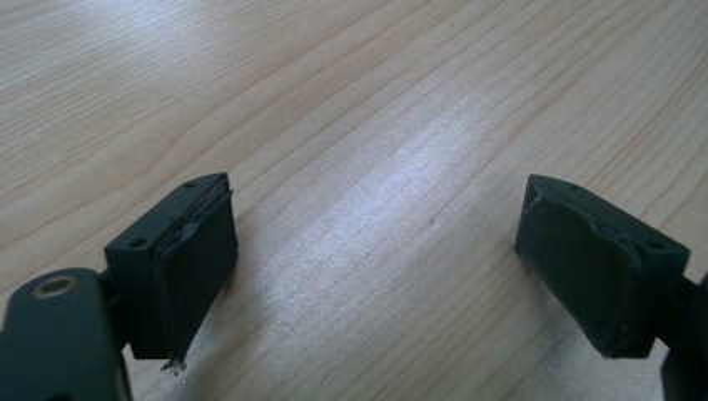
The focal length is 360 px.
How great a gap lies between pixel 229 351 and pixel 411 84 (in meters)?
0.103

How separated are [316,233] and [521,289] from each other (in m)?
0.060

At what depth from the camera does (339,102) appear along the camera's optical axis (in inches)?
4.96

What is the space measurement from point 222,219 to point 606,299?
7.9 centimetres

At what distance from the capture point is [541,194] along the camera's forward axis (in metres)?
0.076

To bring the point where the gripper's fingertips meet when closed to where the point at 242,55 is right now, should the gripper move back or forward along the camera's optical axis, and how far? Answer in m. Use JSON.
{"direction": "forward", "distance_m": 0.022}

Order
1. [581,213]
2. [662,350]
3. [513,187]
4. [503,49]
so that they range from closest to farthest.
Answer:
[581,213]
[662,350]
[513,187]
[503,49]

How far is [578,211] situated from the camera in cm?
6.7

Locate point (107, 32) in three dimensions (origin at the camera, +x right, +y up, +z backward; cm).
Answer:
(-9.4, 6.4, -13.7)

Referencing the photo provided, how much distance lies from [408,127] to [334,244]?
4.7 centimetres

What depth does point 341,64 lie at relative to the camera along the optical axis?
0.437 ft

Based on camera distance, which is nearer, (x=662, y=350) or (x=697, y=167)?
(x=662, y=350)

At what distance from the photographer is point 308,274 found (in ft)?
0.333

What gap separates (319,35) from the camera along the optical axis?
0.139 meters

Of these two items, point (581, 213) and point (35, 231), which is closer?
point (581, 213)

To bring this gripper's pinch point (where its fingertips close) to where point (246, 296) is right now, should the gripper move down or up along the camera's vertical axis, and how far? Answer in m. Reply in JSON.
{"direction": "down", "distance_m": 0.024}

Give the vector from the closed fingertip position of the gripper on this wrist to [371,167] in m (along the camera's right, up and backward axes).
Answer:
(-0.004, 0.012, -0.004)

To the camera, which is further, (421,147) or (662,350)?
(421,147)

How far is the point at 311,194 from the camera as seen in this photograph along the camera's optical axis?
0.111m

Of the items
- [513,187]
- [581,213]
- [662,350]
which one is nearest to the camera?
[581,213]

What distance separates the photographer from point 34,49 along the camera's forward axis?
133 mm

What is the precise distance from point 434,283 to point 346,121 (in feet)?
0.197

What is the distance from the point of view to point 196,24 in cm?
14.0

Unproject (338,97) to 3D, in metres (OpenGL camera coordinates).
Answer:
(-0.006, 0.036, -0.127)

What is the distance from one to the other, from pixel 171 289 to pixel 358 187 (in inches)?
2.45

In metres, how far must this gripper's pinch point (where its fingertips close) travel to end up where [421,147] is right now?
0.024

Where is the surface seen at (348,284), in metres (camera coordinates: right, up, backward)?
(-0.002, -0.023, -0.101)
